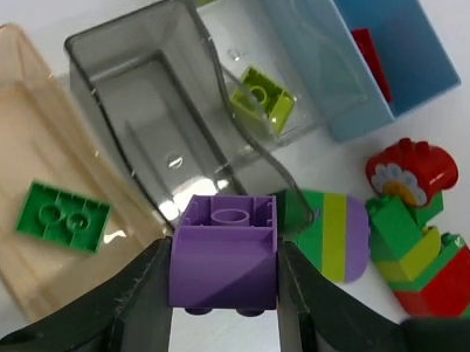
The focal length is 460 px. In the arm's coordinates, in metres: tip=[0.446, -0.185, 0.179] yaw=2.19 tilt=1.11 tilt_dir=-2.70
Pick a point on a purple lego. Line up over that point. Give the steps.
Purple lego: pixel (223, 250)
Spot straight below the gripper: (224, 250)
Gap right in the picture ≈ -0.005 m
Gap up in the picture ≈ -0.002 m
Picture right, in the arm's axes = (cos(yaw), sin(yaw)) = (cos(2.19), sin(2.19)) = (-0.580, 0.814)
Picture up, in the arm's axes = (-sin(yaw), cos(yaw)) = (-0.814, -0.580)
Move = gap right · picture right + gap up · picture up = -0.005 · (-0.580, 0.814) + (-0.002) · (-0.814, -0.580) = (0.005, -0.003) m
Target = tip + move = (0.446, -0.185) + (0.005, -0.003) = (0.451, -0.188) m
Distance to move = √(0.005² + (-0.003)²) = 0.006 m
Lined up before the move (within 0.02 m)? 0.006 < 0.02, so yes
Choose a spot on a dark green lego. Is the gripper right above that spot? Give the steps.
Dark green lego: pixel (68, 219)
Spot straight below the gripper: (224, 250)
Gap right in the picture ≈ -0.052 m
Gap up in the picture ≈ 0.029 m
Picture right, in the arm's axes = (cos(yaw), sin(yaw)) = (cos(2.19), sin(2.19)) = (-0.580, 0.814)
Picture up, in the arm's axes = (-sin(yaw), cos(yaw)) = (-0.814, -0.580)
Move = gap right · picture right + gap up · picture up = -0.052 · (-0.580, 0.814) + 0.029 · (-0.814, -0.580) = (0.007, -0.059) m
Target = tip + move = (0.446, -0.185) + (0.007, -0.059) = (0.453, -0.244) m
Distance to move = √(0.007² + (-0.059)²) = 0.059 m
Lined up (within 0.02 m)? 0.059 ≥ 0.02, so no
